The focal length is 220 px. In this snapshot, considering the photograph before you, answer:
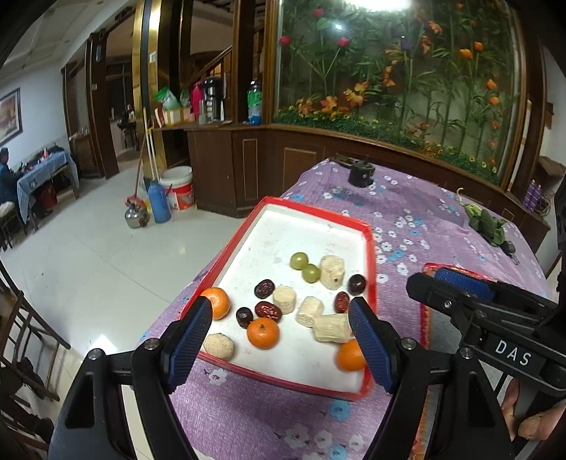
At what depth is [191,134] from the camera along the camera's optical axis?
1.431 meters

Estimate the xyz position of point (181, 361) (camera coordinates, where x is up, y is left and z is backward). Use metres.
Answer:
(-0.050, 0.039, -0.067)

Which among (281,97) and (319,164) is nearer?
(319,164)

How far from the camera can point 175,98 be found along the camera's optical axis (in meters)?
1.439

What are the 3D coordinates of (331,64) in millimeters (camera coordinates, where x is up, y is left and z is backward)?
(1044, -309, -1076)

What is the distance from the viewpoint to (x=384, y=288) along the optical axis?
29.4 cm

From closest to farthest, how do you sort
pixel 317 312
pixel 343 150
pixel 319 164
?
1. pixel 317 312
2. pixel 319 164
3. pixel 343 150

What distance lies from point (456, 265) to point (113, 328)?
4.927 ft

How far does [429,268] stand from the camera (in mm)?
315

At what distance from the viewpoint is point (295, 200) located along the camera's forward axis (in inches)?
18.37

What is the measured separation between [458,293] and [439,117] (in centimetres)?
150.0

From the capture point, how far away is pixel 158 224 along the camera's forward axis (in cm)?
166.0

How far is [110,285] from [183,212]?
92.0 cm

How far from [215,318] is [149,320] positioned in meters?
1.089

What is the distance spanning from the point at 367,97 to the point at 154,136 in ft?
5.713

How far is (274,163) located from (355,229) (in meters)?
1.255

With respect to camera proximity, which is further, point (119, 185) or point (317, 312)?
point (119, 185)

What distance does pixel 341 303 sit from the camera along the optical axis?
0.811 feet

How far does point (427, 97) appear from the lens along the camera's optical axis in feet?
3.190

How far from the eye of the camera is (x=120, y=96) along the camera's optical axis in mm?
3182

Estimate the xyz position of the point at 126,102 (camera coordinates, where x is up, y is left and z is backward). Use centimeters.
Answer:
(292.3, 347.8, -336.8)

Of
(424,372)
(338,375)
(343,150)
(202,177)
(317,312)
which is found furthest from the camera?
(202,177)

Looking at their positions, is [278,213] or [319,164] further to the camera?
[319,164]
